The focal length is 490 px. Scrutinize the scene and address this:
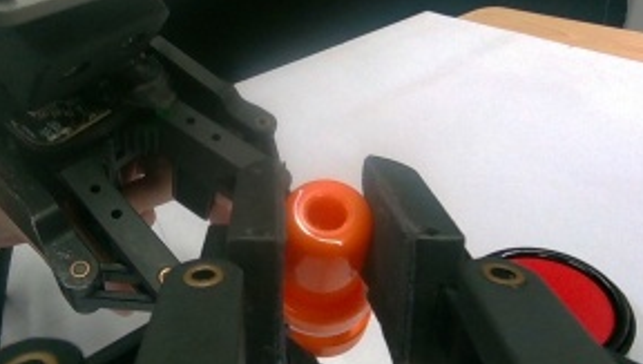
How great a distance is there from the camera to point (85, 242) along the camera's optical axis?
12.4 centimetres

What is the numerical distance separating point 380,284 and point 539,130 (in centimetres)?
30.1

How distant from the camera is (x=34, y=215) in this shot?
0.117 m

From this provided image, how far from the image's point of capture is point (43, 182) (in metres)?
0.127

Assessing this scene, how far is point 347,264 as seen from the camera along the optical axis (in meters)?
0.094

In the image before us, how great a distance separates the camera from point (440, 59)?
48.0cm

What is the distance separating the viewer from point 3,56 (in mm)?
115

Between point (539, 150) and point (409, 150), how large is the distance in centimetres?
8.4

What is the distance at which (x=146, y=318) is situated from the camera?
26.4 centimetres

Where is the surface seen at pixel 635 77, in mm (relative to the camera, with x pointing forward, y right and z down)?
(391, 240, -81)

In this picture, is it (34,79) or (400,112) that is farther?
(400,112)

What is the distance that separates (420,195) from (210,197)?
0.098m

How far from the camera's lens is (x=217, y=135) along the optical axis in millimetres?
153

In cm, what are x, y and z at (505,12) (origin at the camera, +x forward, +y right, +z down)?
(61.6, 22.7, -21.1)

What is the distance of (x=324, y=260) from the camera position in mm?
92

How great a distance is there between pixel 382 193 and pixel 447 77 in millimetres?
383

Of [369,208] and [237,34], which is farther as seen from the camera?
[237,34]

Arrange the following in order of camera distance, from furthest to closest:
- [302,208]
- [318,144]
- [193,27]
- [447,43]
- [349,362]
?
[193,27] → [447,43] → [318,144] → [349,362] → [302,208]

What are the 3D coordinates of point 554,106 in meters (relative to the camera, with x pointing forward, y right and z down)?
(0.376, 0.173, -0.057)

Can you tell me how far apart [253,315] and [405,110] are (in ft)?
1.154

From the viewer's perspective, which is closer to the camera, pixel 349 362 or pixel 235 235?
pixel 235 235

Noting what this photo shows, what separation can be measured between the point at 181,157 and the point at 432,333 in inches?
4.18

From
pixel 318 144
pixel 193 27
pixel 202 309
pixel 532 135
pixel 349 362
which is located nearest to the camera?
pixel 202 309
